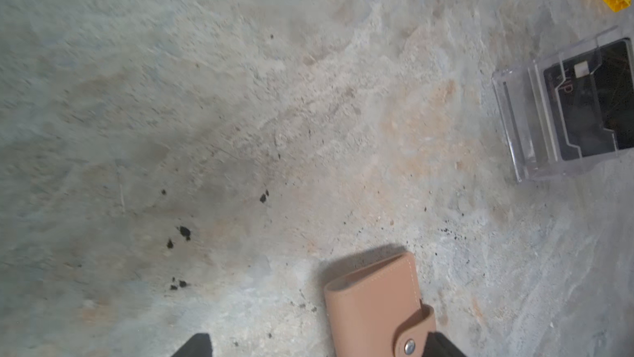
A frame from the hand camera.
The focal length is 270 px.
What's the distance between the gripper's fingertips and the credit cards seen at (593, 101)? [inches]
around 12 in
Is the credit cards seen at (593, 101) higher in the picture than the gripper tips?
yes
